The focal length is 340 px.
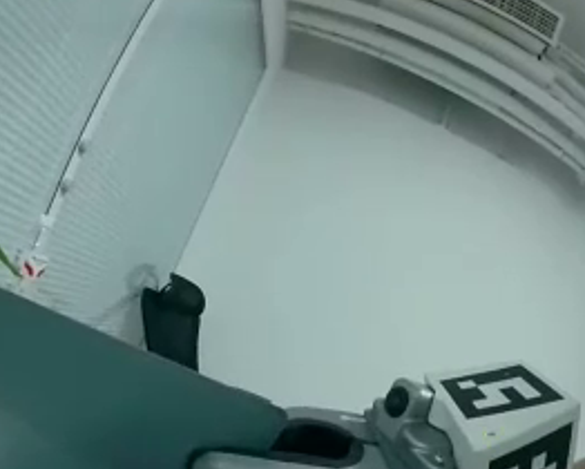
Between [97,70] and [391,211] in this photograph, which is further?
[391,211]

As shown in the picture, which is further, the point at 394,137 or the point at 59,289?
the point at 394,137

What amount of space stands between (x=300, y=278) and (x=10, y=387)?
1812mm

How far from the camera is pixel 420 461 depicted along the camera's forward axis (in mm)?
146

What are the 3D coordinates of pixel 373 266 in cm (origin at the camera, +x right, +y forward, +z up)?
(45.6, 203.9, -16.8)

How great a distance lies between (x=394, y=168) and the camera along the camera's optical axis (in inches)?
88.28

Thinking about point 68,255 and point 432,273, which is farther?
point 432,273

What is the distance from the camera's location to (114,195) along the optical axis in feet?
3.197

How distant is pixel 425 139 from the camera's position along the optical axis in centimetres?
237.0

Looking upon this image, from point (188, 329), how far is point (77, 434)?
160.7 centimetres

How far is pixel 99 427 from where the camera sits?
0.134 m

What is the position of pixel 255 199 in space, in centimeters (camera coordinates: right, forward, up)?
(-19.6, 197.7, 19.3)

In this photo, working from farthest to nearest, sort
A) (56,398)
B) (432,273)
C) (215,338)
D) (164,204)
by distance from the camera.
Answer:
(432,273), (215,338), (164,204), (56,398)

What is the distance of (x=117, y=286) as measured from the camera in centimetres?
116.0

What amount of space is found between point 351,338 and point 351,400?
1.151 ft

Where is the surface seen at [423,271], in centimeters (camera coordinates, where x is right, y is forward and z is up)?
(76.2, 211.1, -18.2)

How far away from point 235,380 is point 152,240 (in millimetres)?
898

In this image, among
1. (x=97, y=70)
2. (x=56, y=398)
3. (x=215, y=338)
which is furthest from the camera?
(x=215, y=338)

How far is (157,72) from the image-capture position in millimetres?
1010

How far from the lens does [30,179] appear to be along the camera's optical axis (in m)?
0.604

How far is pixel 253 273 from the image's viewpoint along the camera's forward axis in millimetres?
1871

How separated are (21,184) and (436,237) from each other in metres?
2.130

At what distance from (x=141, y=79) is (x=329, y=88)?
1.600 m
